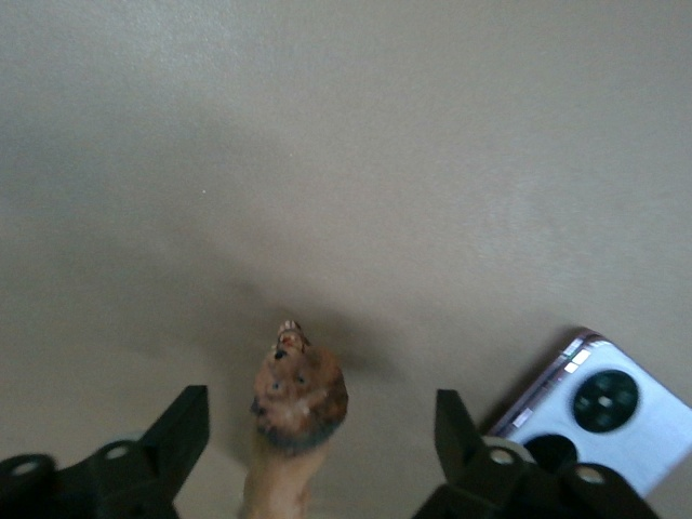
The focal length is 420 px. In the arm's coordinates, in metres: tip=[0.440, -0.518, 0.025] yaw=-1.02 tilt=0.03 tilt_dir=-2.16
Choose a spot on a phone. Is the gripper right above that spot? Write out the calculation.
Phone: pixel (595, 408)
Going straight down, the gripper lands at: (323, 422)
Gap right in the picture ≈ 0.125 m
Gap up in the picture ≈ -0.011 m (as if seen from straight overhead; perspective puts the point's pixel above the landing spot)
Picture right, in the arm's axes = (cos(yaw), sin(yaw)) = (cos(-1.02), sin(-1.02)) = (0.523, -0.852)
Picture up, in the arm's axes = (-sin(yaw), cos(yaw)) = (0.852, 0.523)
Move = gap right × picture right + gap up × picture up = 0.125 × (0.523, -0.852) + (-0.011) × (0.852, 0.523) = (0.056, -0.112) m
Target = tip + move = (0.440, -0.518) + (0.056, -0.112) = (0.496, -0.630) m
Distance to move = √(0.056² + (-0.112)²) = 0.125 m
Lined up (within 0.02 m)? 0.125 ≥ 0.02, so no
